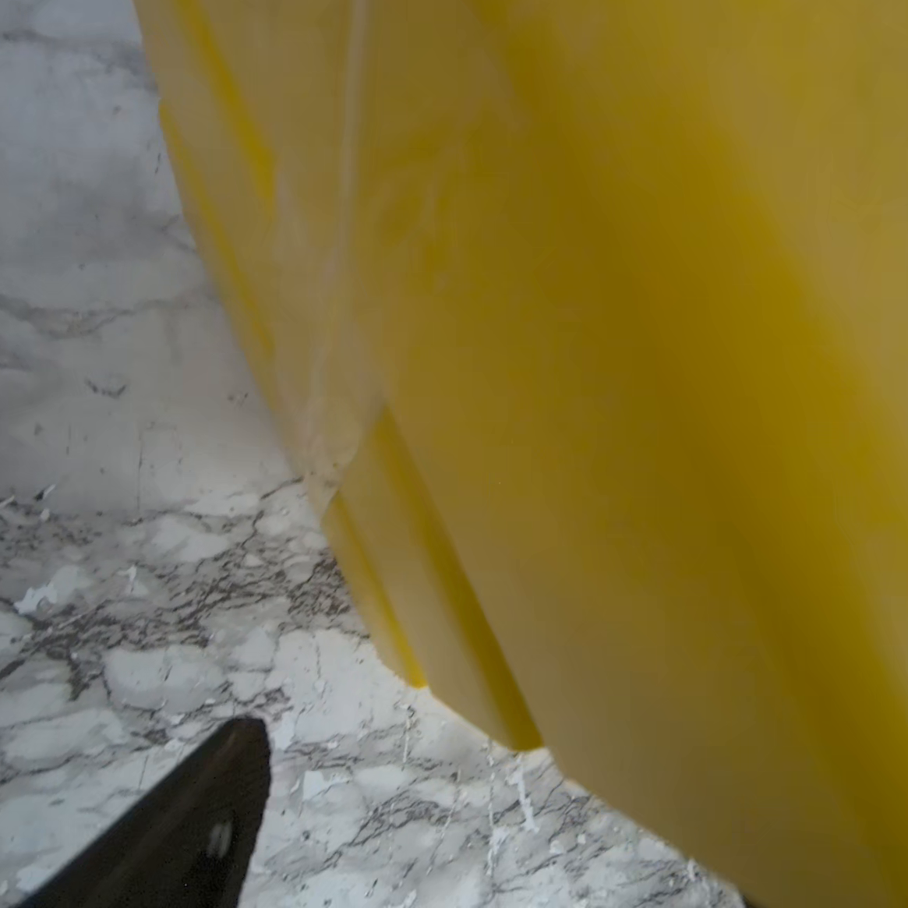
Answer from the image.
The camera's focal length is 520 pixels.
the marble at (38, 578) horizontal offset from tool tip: left: 17 centimetres
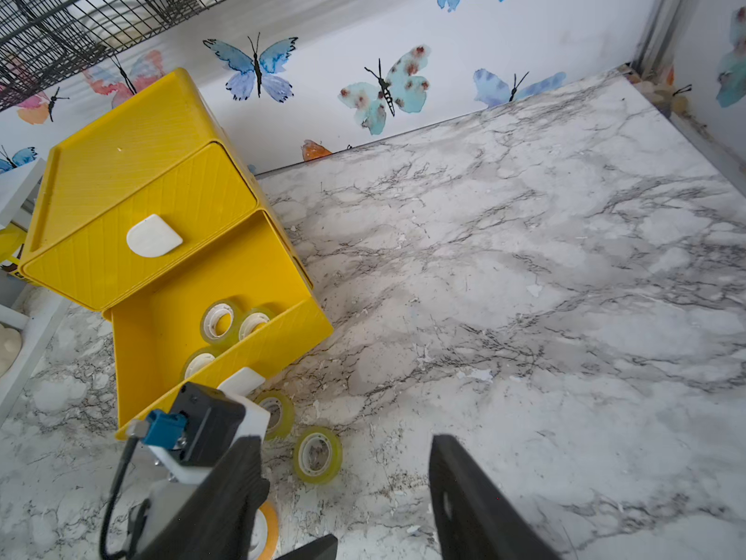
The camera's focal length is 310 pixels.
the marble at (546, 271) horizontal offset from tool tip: right: 23 centimetres
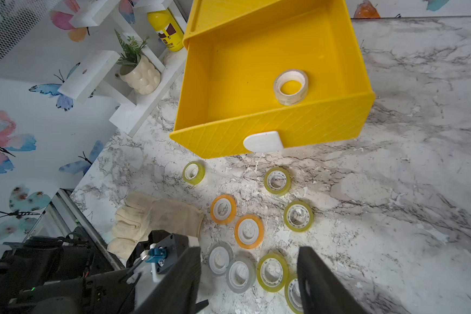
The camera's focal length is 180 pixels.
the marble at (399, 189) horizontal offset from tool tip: right: 23 centimetres
